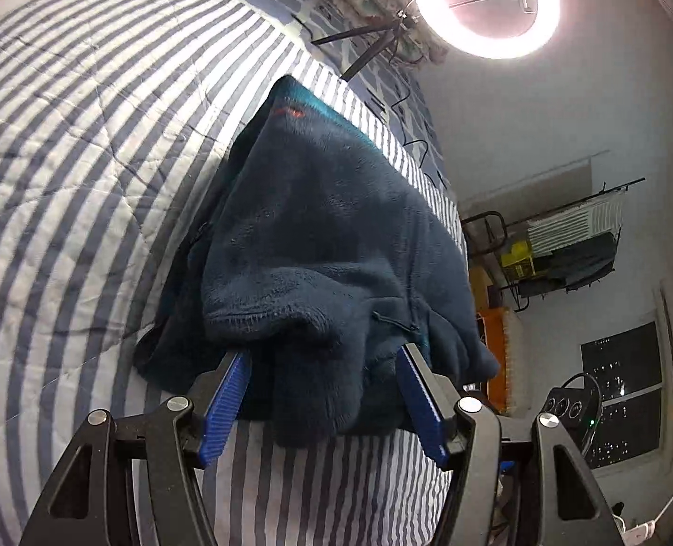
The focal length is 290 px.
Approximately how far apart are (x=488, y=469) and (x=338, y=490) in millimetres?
223

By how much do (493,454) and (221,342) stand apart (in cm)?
10.2

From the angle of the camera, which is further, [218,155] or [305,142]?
[218,155]

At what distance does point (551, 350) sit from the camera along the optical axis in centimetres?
258.2

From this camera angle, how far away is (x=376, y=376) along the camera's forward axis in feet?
0.510

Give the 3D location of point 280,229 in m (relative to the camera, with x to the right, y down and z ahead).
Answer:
(-0.028, -0.022, 0.143)

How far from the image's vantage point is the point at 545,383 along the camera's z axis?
2.485 m

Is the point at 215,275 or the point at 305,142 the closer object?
the point at 215,275

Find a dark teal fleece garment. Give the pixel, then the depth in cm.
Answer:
[320,239], 15.4 cm

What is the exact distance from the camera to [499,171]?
195.1 cm

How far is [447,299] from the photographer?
22.0cm

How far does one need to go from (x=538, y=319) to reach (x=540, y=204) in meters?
1.474

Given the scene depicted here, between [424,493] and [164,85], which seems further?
[424,493]

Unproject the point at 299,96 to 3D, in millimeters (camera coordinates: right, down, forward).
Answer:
(-24, -122, 170)

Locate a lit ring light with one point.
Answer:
[485,13]

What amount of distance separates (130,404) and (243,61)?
13.42 inches

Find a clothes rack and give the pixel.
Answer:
[570,239]

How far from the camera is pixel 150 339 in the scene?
0.135m

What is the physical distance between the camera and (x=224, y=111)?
215 millimetres

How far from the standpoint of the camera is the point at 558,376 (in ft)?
7.910
